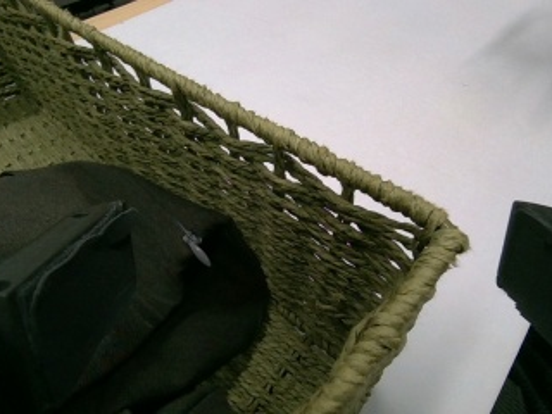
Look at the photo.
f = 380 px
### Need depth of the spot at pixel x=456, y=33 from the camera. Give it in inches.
15.6 inches

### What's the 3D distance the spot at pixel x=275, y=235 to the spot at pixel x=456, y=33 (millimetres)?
370 millimetres

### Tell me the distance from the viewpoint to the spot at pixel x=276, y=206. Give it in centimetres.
13.9 centimetres

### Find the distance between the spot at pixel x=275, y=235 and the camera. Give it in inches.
6.0 inches

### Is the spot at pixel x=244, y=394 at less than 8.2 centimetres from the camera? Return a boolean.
false

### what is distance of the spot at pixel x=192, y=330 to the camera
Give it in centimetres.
16.8 centimetres

